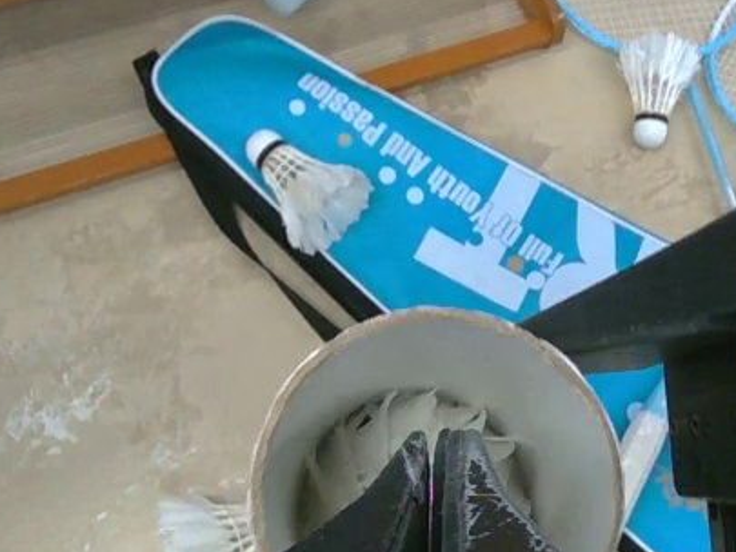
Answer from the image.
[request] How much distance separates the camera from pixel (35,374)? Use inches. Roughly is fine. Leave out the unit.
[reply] 21
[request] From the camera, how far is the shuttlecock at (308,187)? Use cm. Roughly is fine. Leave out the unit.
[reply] 51
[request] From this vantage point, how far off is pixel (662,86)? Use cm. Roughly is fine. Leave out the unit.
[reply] 59
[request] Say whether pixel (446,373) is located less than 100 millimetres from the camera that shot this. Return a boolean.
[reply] False
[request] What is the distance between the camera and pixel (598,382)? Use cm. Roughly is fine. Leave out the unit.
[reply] 53
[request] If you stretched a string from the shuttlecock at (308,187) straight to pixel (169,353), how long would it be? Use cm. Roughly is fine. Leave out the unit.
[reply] 15
